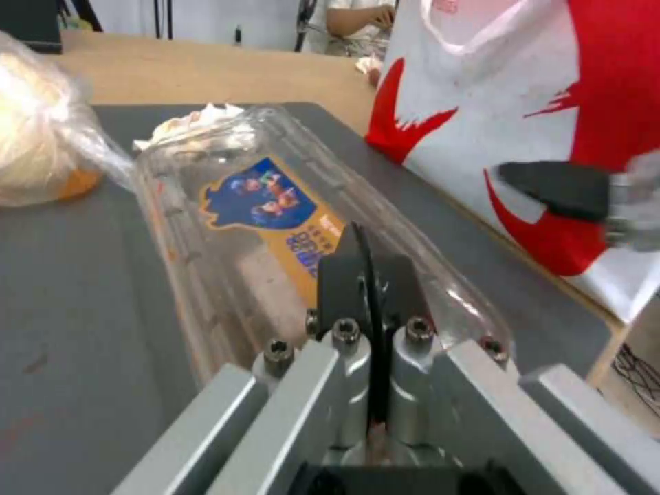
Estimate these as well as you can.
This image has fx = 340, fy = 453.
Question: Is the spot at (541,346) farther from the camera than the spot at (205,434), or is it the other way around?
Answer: the spot at (541,346)

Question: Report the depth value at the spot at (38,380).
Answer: roughly 13.4 centimeters

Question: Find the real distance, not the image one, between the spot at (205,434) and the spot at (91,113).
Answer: roughly 23.4 centimeters

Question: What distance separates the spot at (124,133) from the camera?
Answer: roughly 29.1 centimeters

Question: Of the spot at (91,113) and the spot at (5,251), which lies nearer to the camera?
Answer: the spot at (5,251)

